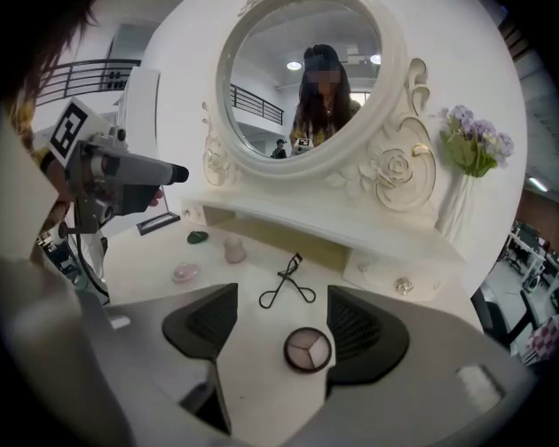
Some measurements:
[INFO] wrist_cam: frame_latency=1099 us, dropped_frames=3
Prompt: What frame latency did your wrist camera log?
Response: 1099 us

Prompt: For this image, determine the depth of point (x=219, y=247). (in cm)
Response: about 29.5cm

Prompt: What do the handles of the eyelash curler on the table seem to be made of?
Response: Dark metal

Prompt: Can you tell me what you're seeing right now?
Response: I see a white vanity table with an ornate oval mirror, a few small cosmetic items on its top, purple flowers to the right, and a person reflected in the mirror with their face blurred.

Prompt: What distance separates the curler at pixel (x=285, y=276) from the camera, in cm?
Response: about 20.7cm

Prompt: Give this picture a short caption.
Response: A gripper reaches over a white vanity table with makeup items.

